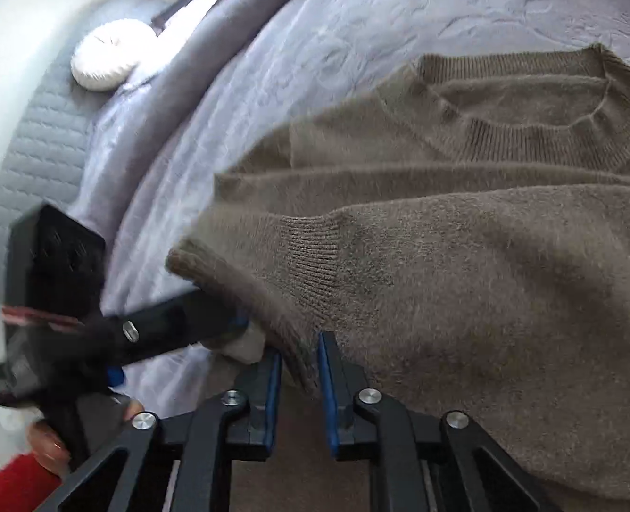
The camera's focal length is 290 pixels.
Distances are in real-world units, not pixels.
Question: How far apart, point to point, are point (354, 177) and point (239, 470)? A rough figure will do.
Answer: 19 cm

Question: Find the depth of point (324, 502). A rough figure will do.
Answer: 11 cm

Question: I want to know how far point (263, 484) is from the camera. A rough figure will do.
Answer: 14 cm

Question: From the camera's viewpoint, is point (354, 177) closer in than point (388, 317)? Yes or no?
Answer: No

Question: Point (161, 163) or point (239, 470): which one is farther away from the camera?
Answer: Point (161, 163)

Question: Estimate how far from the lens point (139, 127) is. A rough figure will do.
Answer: 35 cm

